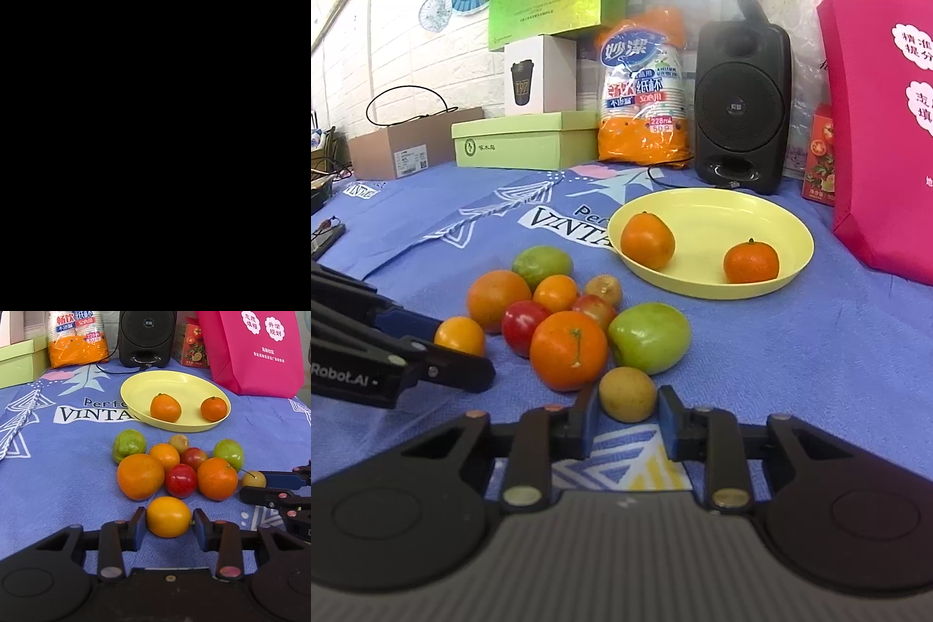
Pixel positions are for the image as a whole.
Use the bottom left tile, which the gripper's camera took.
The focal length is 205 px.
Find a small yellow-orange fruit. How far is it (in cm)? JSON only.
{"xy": [169, 517], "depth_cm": 14.1}
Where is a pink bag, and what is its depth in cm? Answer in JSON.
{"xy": [252, 337], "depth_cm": 38.0}
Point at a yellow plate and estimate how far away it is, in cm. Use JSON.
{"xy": [140, 389], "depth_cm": 34.2}
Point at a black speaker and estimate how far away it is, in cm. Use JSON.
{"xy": [148, 324], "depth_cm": 36.7}
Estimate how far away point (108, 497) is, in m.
0.181
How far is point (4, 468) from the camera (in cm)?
17.6
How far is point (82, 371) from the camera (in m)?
0.384
